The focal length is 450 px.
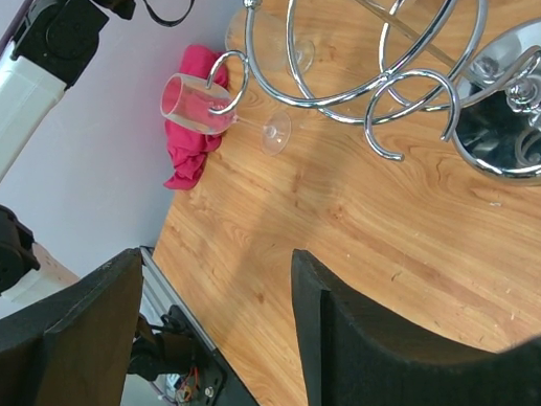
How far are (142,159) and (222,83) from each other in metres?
0.23

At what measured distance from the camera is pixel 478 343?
1.323 ft

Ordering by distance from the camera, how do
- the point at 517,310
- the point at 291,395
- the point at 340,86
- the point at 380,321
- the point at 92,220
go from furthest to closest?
the point at 92,220
the point at 340,86
the point at 291,395
the point at 517,310
the point at 380,321

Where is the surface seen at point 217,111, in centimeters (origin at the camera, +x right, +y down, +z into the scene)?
(-7.1, -12.0, 58.5)

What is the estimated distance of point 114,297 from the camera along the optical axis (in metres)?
0.11

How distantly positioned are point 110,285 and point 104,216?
83.6 cm

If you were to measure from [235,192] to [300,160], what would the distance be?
147 mm

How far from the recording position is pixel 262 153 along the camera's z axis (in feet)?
2.28

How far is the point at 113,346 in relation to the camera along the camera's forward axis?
10.8 cm

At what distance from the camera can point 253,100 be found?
738 mm

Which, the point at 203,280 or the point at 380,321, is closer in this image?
the point at 380,321

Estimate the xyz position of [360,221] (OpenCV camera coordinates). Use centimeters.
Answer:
(10.2, 2.1, 52.7)

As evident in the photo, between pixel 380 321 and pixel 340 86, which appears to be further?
pixel 340 86

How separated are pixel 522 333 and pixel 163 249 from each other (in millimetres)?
650

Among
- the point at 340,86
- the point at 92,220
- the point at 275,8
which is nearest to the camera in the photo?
the point at 340,86

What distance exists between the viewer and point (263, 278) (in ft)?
2.08

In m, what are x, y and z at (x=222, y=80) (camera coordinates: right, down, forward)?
(-0.089, -0.224, 0.815)

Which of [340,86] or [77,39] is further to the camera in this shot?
[340,86]

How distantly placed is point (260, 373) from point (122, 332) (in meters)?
0.52

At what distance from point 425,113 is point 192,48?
1.668 feet

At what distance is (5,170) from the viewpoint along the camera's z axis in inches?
16.47

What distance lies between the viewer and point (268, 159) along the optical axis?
2.227 ft

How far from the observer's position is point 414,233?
471 millimetres
